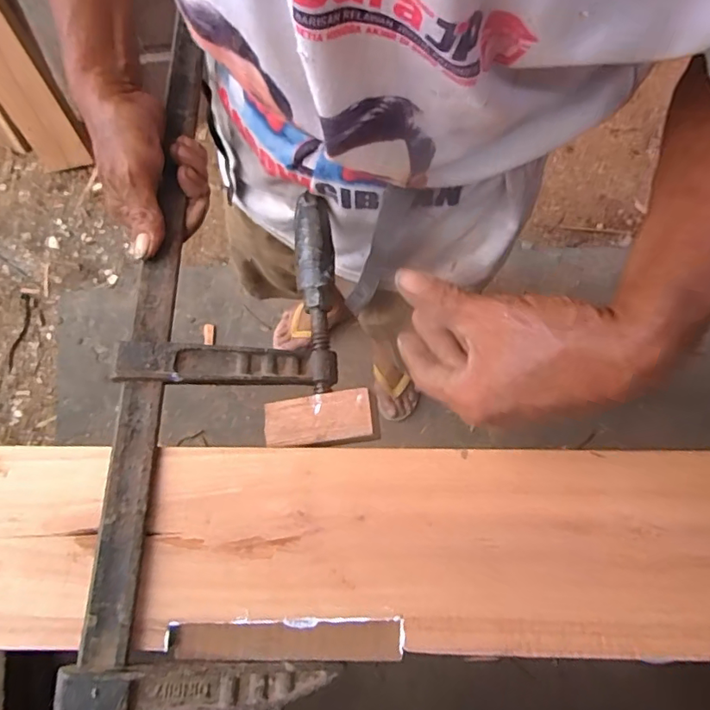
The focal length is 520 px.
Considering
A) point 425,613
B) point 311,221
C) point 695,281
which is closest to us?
point 695,281

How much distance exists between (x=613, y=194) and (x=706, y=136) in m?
1.154

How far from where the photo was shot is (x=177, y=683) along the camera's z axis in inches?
12.90

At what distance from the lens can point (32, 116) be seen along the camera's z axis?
1.183m

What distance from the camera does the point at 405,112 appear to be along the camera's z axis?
27.6cm

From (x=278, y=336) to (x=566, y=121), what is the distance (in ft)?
3.151

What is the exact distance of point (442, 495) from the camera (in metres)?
0.371

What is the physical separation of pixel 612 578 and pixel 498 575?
0.074 metres

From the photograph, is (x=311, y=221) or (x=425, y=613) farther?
(x=311, y=221)

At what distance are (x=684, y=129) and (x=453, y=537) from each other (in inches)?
11.28

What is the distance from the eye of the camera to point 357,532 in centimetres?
36.0

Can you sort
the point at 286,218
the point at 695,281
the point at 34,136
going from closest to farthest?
the point at 695,281 → the point at 286,218 → the point at 34,136

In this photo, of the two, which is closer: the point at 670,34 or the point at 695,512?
the point at 670,34

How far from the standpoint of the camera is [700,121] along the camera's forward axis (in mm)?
300

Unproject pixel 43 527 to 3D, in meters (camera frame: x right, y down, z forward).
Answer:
(-0.212, 0.117, 0.352)

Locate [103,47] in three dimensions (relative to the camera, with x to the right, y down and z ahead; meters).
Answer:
(-0.184, -0.225, 0.360)

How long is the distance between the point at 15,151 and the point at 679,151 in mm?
1579

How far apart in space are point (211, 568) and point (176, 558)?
2.4 cm

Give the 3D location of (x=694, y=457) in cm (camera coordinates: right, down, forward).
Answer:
(23.3, 7.0, 38.4)

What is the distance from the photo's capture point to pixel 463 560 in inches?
14.16

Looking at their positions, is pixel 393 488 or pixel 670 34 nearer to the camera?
pixel 670 34

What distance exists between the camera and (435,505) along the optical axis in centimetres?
36.9

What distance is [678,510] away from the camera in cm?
37.5
